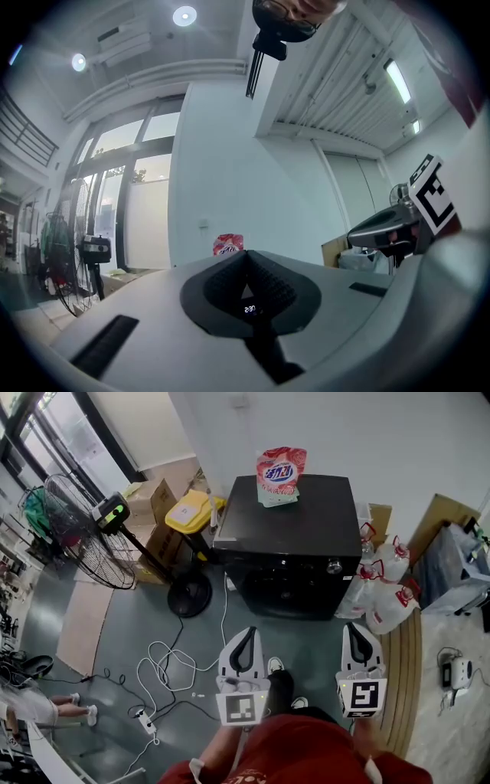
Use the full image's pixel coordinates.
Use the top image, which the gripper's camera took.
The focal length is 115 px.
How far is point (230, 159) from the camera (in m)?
1.509
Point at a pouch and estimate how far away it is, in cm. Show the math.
Pixel: (227, 246)
Edge pixels: (213, 246), (243, 239)
Apparent size = √((243 − 213)² + (246 − 239)²) = 31 px
Physical size ≈ 21.3 cm
Depth = focal length × physical size ÷ apparent size = 115 × 21.3 ÷ 31 = 79.0 cm
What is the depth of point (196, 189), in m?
1.288
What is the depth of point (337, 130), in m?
2.101
